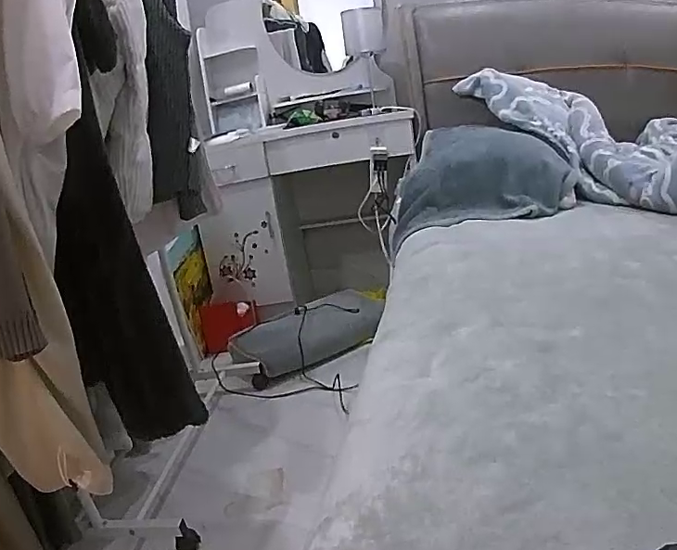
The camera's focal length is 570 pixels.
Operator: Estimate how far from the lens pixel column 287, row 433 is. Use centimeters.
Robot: Around 130.8cm.
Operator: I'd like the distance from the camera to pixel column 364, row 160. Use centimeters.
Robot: Around 193.8cm.
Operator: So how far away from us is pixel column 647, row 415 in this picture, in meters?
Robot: Around 0.395m.
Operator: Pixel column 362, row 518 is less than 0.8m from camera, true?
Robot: Yes.
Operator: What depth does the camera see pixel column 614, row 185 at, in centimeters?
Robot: Around 114.3cm.
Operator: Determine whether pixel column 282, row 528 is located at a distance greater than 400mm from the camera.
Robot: Yes.
